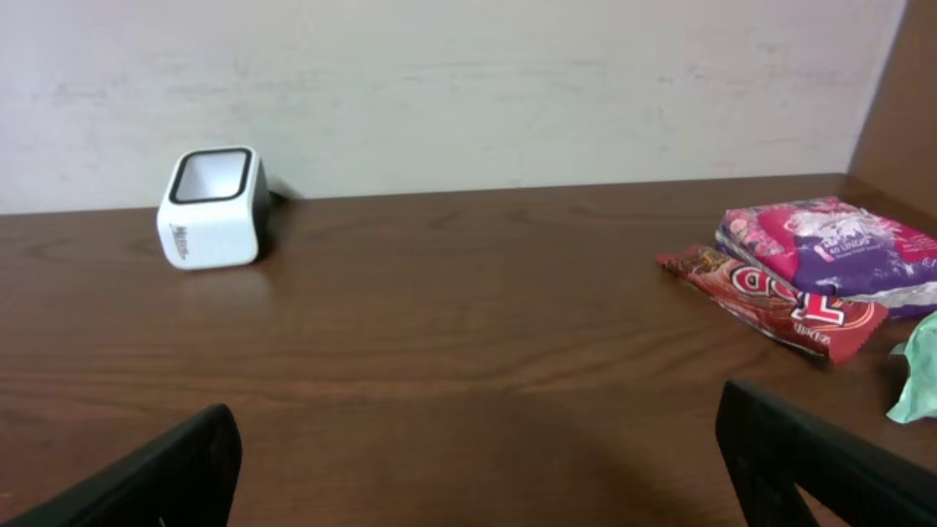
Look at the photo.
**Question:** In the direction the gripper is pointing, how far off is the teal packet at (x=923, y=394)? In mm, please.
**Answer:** 155

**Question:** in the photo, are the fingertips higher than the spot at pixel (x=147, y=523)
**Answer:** yes

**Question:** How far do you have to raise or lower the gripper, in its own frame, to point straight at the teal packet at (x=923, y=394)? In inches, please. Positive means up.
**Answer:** -4.7

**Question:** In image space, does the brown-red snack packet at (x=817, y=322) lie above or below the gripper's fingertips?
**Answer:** above

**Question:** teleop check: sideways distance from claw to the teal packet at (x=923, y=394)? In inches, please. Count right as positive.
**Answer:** 10.8

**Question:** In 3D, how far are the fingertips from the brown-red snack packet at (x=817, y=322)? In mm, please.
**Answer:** 321

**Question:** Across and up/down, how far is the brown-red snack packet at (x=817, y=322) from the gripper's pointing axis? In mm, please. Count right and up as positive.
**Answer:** (234, -96)

